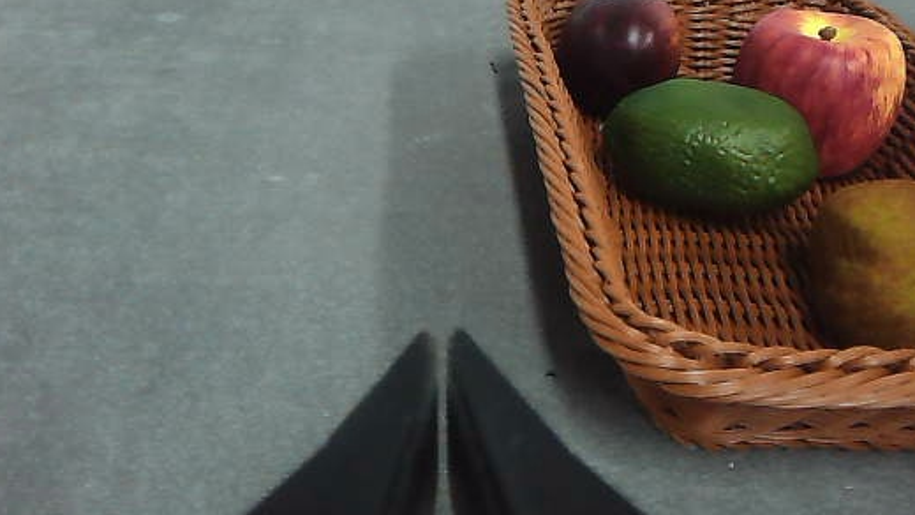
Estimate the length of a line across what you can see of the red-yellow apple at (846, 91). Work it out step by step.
True size ≈ 7.1 cm
Edges: (776, 11), (885, 136)
Size in the image = sqrt((885 - 776)^2 + (136 - 11)^2) = 166 px
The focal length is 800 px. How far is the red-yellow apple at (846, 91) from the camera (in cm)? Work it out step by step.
Distance from the camera = focal length * true size / size in the image = 800 * 7.1 / 166 = 34.2 cm
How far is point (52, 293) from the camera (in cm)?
29.7
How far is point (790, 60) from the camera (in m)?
0.341
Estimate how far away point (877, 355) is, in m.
0.203
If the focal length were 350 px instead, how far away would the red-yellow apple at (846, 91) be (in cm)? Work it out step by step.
Distance from the camera = focal length * true size / size in the image = 350 * 7.1 / 166 = 15.0 cm
